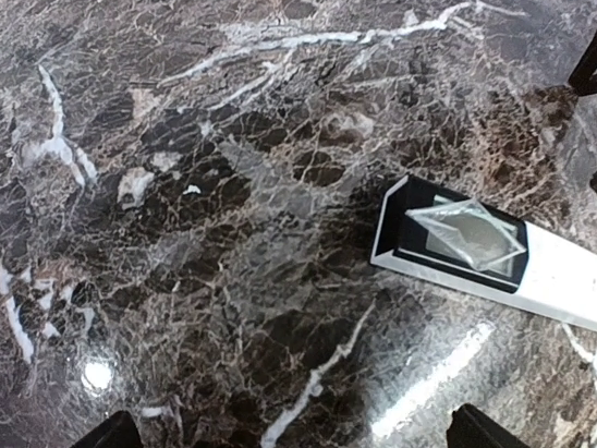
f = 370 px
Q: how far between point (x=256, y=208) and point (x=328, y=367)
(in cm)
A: 6.3 centimetres
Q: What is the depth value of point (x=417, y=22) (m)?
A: 0.169 metres
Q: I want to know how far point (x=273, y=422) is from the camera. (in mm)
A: 119 millimetres
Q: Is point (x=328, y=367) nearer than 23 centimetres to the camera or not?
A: yes
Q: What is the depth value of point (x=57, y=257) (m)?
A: 0.119 metres
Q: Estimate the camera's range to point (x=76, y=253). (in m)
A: 0.121 metres
